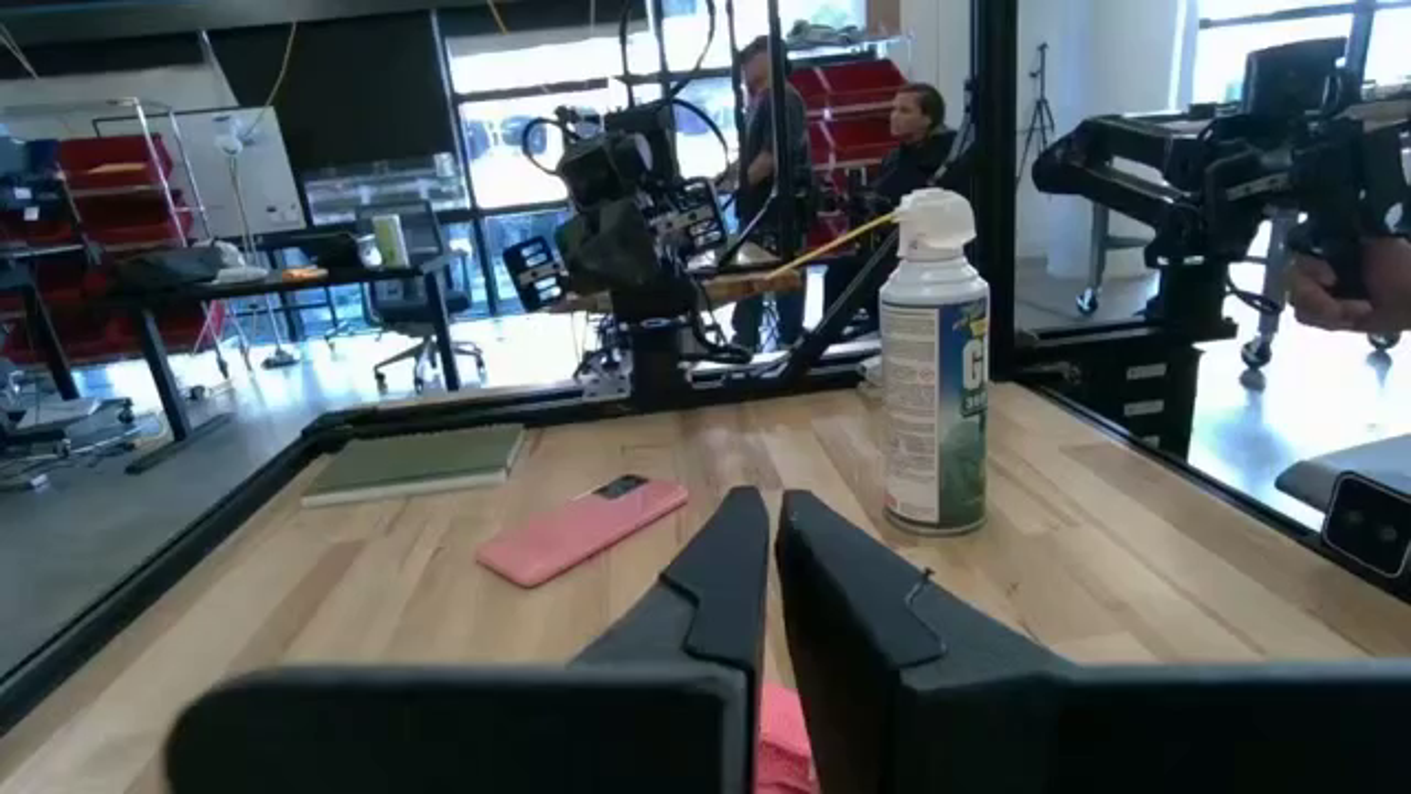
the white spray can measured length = 21 centimetres.
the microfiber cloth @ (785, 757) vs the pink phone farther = The pink phone.
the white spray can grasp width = 6 centimetres.
